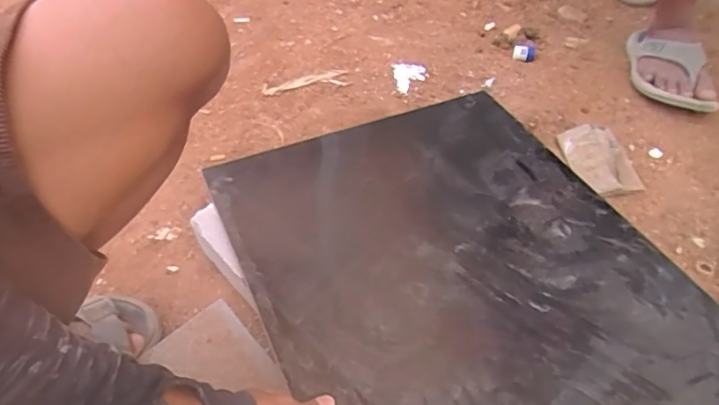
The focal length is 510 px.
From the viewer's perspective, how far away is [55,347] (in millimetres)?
324

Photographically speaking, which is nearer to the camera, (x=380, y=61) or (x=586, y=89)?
(x=586, y=89)

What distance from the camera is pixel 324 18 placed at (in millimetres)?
1230

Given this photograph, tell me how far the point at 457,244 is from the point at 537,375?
0.575 feet

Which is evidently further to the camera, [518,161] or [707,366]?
[518,161]

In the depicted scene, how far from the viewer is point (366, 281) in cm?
59.0

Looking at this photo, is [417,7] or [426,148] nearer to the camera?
[426,148]

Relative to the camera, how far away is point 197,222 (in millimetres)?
671

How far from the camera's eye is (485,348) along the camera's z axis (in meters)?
0.533

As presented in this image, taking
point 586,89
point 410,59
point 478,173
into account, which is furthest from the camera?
point 410,59

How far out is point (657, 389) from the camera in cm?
49.9

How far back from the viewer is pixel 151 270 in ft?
2.358

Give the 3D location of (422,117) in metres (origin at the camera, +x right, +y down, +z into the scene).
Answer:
(0.098, -0.133, 0.799)

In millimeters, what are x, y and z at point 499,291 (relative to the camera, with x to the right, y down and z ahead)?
(158, 101, 581)

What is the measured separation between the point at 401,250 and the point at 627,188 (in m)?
0.414

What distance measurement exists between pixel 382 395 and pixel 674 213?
1.856 ft

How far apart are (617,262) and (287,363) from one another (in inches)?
15.76

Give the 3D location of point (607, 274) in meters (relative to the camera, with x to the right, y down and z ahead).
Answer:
(0.289, 0.084, 0.598)

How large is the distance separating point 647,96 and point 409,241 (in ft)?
1.925

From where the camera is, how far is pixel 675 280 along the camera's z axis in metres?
0.597

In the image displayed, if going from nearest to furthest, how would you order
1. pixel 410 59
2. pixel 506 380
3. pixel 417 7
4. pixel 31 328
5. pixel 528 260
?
pixel 31 328
pixel 506 380
pixel 528 260
pixel 410 59
pixel 417 7

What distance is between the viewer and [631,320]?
56.0cm

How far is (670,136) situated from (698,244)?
0.725 feet
